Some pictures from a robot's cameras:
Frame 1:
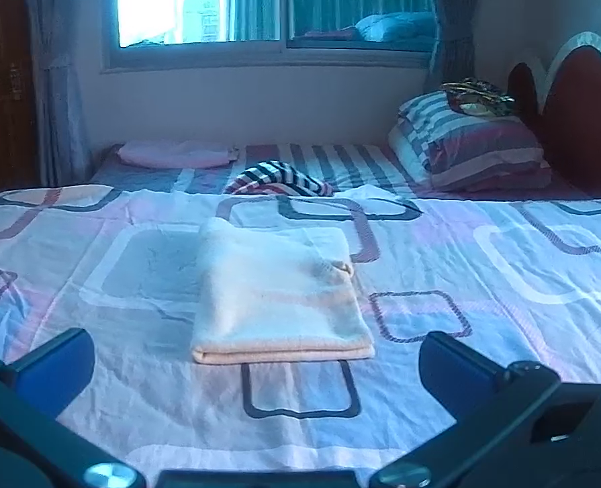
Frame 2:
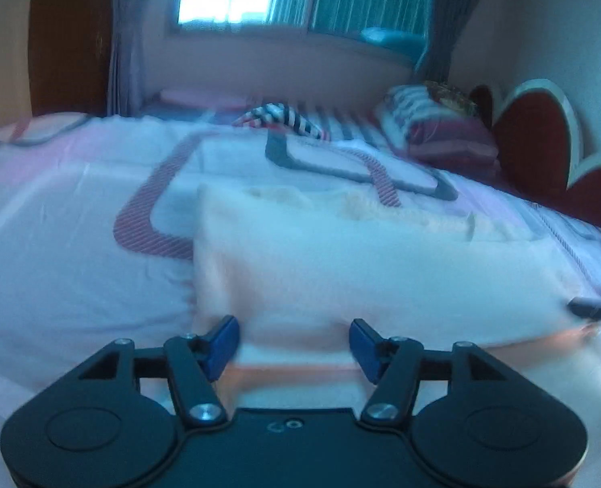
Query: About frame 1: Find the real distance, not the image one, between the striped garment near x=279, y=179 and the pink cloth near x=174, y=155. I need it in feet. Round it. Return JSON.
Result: {"answer_ft": 3}
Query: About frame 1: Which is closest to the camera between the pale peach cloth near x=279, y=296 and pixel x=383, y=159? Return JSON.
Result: {"answer": "pale peach cloth near x=279, y=296"}
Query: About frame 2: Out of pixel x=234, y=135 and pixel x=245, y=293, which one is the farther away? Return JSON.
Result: {"answer": "pixel x=234, y=135"}
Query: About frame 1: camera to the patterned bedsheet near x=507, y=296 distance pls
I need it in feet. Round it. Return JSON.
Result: {"answer_ft": 2}
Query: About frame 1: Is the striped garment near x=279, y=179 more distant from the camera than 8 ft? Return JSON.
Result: {"answer": false}
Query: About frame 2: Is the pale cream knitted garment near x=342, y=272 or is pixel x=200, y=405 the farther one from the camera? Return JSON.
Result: {"answer": "pale cream knitted garment near x=342, y=272"}
